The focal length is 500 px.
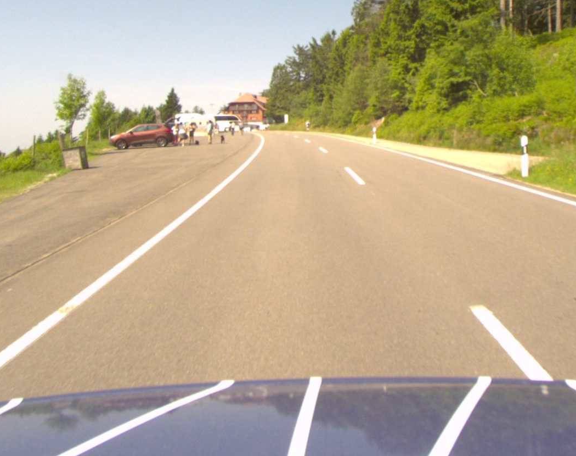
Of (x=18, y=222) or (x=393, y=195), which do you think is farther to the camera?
(x=393, y=195)

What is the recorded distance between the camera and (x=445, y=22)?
39541mm

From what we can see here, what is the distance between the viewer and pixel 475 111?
90.8 ft

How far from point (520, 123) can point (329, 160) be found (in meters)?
10.9

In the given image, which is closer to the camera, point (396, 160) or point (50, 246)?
point (50, 246)

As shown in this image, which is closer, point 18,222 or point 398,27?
point 18,222

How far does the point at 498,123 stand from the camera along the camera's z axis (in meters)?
26.4

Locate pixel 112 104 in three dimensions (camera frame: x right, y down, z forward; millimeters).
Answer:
(-18313, -12954, 51920)

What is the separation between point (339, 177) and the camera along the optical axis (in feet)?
47.0

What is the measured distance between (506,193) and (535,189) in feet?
3.58

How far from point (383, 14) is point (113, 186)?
2227 inches

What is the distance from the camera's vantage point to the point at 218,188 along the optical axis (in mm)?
12910

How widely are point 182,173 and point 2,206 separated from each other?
566 cm

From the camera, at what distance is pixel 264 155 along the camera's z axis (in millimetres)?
23630

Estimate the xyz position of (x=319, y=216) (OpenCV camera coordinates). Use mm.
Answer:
(563, -215, 8698)

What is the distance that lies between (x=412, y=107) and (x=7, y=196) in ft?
110

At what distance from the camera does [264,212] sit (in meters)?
9.36

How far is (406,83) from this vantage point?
43140 millimetres

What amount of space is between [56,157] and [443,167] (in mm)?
14937

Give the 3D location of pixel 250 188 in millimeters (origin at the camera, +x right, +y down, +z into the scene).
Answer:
(-906, -1004, 12534)

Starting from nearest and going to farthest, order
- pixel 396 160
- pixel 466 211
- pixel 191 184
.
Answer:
pixel 466 211 → pixel 191 184 → pixel 396 160

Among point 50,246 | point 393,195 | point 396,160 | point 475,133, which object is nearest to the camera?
point 50,246

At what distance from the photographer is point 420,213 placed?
29.1 feet
